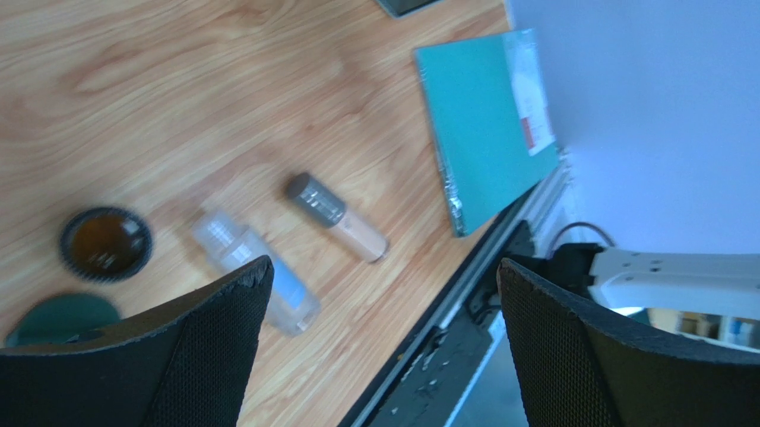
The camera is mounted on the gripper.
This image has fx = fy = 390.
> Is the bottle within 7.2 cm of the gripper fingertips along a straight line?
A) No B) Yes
A) No
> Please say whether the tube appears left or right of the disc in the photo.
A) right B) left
A) right
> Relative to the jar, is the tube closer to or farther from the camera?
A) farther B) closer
A) farther
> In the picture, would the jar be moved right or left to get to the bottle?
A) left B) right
B) right
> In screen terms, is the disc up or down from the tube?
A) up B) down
B) down
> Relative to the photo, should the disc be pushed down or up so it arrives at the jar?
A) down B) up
B) up
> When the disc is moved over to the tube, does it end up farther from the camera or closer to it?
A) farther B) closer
A) farther
